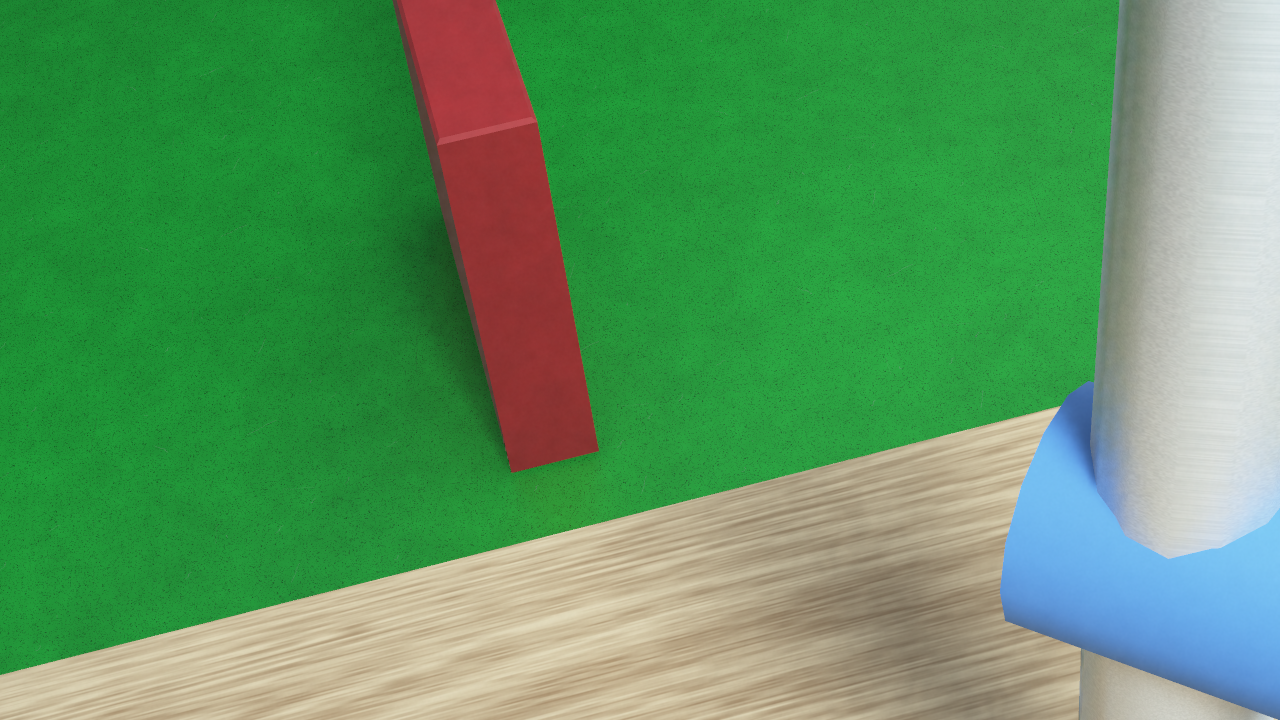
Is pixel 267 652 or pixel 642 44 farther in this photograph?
pixel 642 44

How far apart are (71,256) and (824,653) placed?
190.3 cm

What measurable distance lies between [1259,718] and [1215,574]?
2.55 inches

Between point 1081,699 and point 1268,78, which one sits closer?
point 1268,78

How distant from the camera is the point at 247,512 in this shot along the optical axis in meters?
2.097

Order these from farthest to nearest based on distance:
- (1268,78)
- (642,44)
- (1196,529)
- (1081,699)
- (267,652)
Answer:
1. (642,44)
2. (267,652)
3. (1081,699)
4. (1196,529)
5. (1268,78)

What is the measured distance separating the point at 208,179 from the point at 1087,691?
7.035ft

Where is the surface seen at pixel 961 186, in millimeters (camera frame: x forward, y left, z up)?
(2345, -360, 194)

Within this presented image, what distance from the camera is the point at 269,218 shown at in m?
2.456

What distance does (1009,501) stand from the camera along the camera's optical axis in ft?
2.440

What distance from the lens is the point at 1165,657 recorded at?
0.456m

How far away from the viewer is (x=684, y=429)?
2110mm

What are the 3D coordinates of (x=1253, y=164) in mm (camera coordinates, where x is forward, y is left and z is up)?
(381, -112, 36)

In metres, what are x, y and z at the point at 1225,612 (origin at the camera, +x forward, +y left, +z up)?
(0.441, -0.123, -0.053)

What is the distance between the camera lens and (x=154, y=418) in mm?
2219

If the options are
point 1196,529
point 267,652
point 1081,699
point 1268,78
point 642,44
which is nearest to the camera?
point 1268,78

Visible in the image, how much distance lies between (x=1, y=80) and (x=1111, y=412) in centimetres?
252.3

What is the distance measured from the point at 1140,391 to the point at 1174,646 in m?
0.063

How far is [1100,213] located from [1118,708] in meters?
1.851

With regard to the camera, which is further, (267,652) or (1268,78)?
(267,652)

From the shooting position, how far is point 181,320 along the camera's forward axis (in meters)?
2.335

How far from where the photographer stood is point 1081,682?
510mm

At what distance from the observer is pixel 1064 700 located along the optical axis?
0.677m
